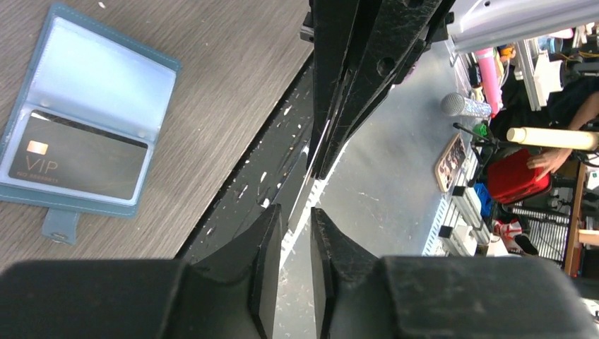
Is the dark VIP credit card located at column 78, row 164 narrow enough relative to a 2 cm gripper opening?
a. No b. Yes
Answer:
a.
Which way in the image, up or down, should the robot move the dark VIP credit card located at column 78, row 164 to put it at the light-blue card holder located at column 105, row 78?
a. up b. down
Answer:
a.
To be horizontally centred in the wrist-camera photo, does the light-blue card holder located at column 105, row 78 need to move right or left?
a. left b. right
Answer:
b.
